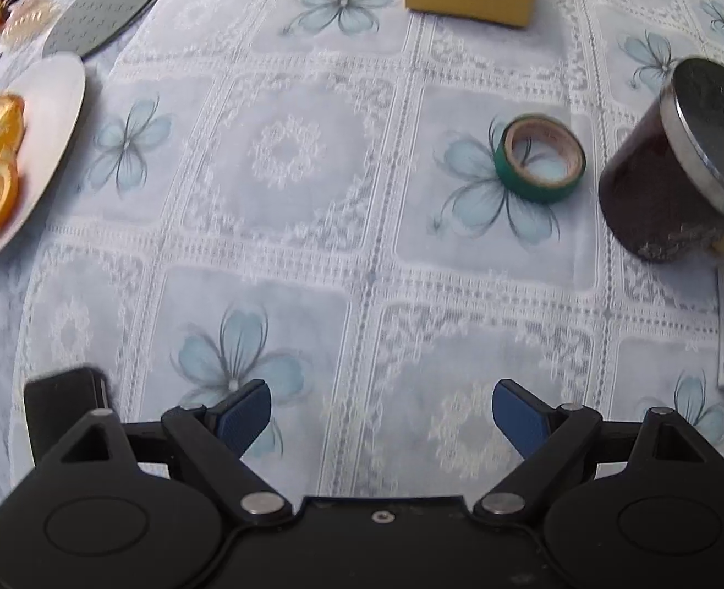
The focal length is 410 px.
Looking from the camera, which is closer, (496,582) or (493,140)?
(496,582)

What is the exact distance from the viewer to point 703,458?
6.1cm

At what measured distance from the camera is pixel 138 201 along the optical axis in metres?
0.231

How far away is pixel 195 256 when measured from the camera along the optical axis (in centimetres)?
21.9

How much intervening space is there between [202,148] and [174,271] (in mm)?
80

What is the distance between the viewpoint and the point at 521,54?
22.5 centimetres

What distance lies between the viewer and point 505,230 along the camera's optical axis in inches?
8.02

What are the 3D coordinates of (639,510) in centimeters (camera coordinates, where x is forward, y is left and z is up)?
(5.0, -4.5, -3.6)

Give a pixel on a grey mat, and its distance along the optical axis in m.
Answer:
[105,6], 0.282 m

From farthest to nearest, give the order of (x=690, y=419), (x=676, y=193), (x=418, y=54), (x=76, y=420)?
(x=418, y=54) > (x=76, y=420) > (x=690, y=419) > (x=676, y=193)

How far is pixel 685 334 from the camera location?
182 millimetres

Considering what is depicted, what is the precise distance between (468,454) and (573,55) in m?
0.265

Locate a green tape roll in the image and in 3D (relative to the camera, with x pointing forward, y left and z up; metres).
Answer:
(540,158), at (0.211, -0.101, 0.078)

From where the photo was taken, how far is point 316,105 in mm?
230

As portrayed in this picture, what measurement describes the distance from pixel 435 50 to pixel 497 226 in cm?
12.8

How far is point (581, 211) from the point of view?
202mm

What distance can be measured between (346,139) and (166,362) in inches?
6.35

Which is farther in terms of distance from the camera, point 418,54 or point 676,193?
point 418,54

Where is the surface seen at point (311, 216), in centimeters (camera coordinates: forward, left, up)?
(21.6, 2.7, 4.2)
